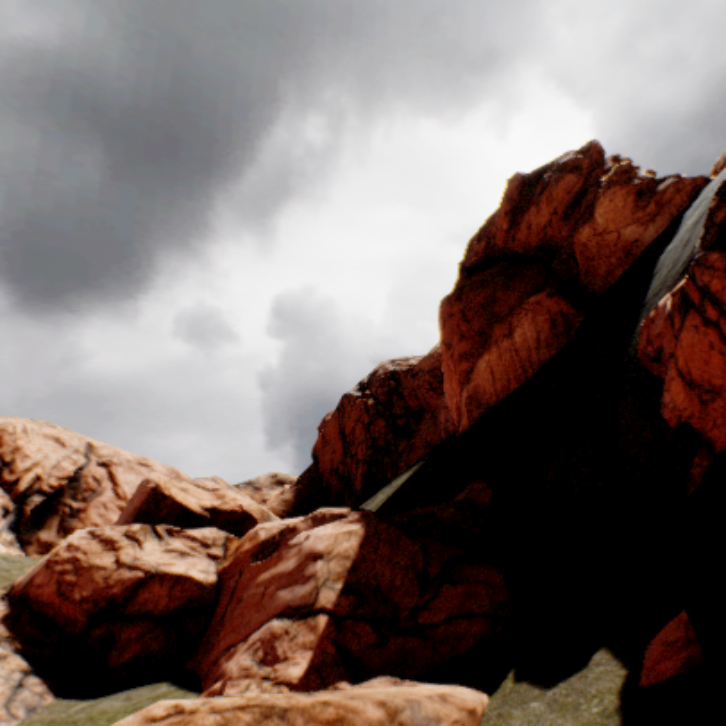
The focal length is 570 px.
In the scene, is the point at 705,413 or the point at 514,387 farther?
the point at 514,387

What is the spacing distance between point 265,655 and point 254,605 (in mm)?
2511

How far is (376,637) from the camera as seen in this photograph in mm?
11162

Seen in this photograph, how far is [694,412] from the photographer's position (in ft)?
29.9

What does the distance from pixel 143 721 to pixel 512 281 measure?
20.8 metres

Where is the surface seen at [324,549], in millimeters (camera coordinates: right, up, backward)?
(-932, -4473, -13478)

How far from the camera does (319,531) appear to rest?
578 inches

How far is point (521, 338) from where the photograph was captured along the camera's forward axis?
22155 mm

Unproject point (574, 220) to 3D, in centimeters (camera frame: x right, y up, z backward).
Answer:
(793, 530, -2196)

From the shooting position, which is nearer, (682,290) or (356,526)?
(682,290)

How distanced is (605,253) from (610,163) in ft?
15.5

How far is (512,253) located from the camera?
24.8 meters

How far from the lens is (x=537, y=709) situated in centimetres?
746

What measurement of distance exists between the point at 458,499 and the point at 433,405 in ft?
78.4

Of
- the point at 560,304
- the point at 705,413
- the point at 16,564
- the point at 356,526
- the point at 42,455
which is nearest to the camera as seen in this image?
the point at 705,413

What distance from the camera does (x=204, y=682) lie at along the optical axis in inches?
512

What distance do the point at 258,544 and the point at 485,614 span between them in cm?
826

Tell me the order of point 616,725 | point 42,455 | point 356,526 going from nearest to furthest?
1. point 616,725
2. point 356,526
3. point 42,455

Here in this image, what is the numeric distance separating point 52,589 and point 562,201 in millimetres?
21895

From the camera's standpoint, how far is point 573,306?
21323mm

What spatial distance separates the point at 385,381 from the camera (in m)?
45.1

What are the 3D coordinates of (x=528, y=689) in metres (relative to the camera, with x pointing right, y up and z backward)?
(2.33, -4.62, -8.01)

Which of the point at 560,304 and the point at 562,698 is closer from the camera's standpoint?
the point at 562,698
